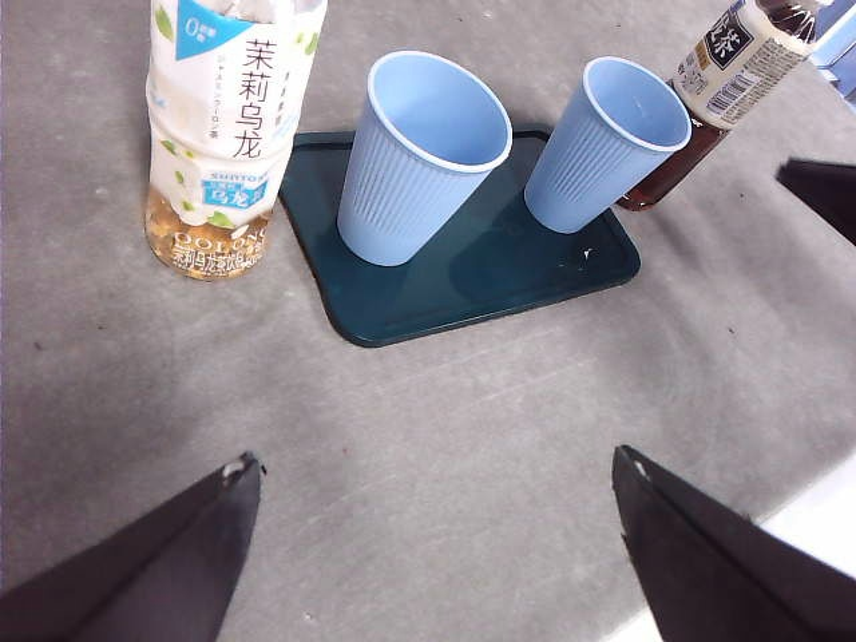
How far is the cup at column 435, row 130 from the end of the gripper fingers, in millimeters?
286 mm
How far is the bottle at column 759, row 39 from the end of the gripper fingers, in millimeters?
403 mm
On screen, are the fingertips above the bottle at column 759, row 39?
no
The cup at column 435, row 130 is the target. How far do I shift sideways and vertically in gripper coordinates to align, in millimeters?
left 3 mm, then up 51 mm
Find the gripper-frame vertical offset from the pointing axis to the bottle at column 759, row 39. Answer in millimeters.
up 104 mm
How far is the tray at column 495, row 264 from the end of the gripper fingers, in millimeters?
321 mm
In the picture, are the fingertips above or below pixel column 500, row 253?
below
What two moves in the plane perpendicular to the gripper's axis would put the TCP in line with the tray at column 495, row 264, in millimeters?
right 40 mm, then down 42 mm
